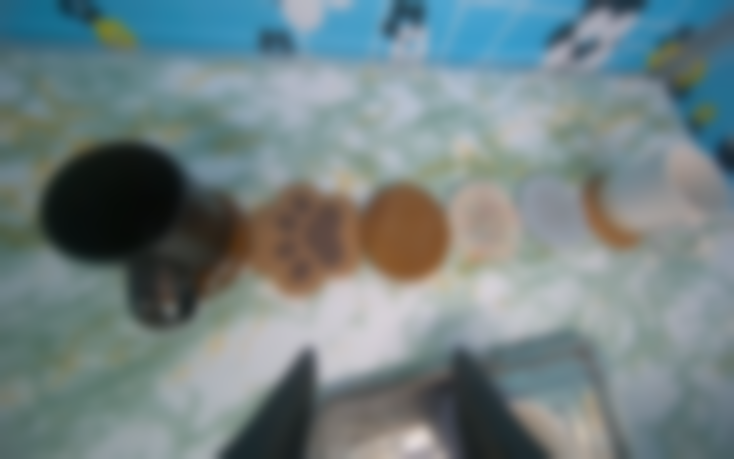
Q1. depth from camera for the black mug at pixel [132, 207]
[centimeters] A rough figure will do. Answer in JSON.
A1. {"result_cm": 22}

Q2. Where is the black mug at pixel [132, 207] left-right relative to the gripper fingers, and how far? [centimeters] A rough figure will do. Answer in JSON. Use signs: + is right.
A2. {"right_cm": -21}

